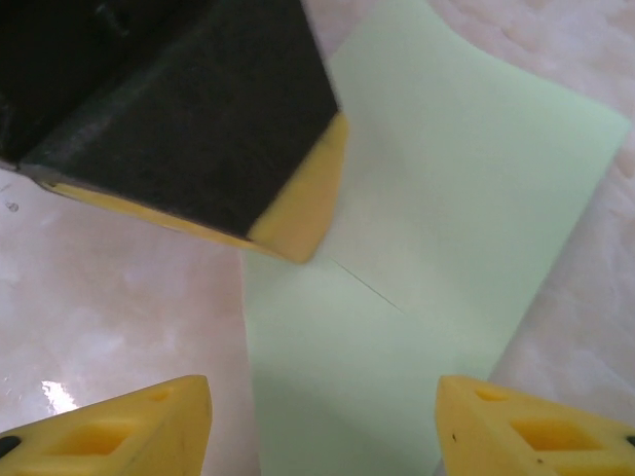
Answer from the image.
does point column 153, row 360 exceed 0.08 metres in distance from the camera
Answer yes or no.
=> Yes
